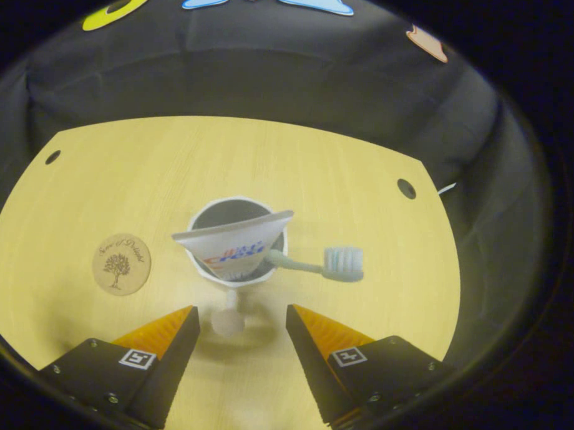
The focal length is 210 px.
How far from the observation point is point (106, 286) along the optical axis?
154 millimetres

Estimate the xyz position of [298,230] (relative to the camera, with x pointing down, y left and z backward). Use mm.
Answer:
(23, -16, -265)

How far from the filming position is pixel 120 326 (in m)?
0.137

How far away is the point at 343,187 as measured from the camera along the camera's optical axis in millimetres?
329

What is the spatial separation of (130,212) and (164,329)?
0.214 metres

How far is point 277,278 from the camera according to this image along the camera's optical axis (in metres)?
0.224

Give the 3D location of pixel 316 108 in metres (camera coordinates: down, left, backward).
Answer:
(-0.284, -0.084, -0.412)

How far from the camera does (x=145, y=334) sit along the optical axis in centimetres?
7.3

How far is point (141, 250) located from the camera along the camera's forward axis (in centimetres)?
19.3

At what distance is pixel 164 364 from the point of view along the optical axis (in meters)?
0.053

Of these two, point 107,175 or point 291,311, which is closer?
point 291,311

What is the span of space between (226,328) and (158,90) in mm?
564

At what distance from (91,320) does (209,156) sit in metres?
0.342

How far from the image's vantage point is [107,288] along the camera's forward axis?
0.153m

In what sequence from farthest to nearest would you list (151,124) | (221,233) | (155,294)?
(151,124) → (155,294) → (221,233)

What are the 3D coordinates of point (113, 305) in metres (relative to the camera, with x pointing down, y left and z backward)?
(0.124, 0.199, -0.148)

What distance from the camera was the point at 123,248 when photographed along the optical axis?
18.5 cm

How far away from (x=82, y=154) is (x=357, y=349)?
0.553 metres

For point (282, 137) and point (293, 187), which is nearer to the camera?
point (293, 187)

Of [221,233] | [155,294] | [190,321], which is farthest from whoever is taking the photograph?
[155,294]

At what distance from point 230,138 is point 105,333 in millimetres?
415

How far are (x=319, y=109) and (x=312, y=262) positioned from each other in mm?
390

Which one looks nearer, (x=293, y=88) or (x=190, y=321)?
(x=190, y=321)
